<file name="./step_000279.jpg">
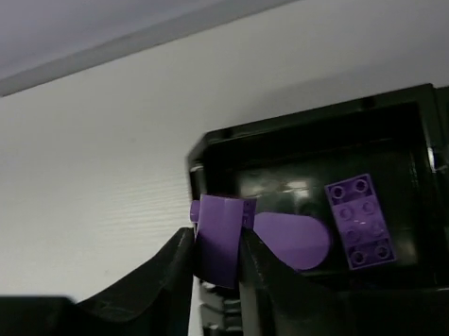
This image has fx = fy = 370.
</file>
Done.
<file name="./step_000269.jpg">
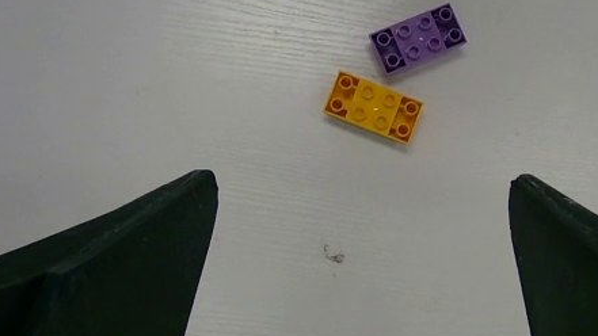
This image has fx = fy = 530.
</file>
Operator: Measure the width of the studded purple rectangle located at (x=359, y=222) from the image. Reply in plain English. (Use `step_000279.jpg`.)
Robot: The studded purple rectangle located at (x=359, y=222): about 3.2 centimetres.
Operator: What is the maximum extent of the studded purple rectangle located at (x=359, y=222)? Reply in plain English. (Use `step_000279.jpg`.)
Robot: around 6.2 centimetres
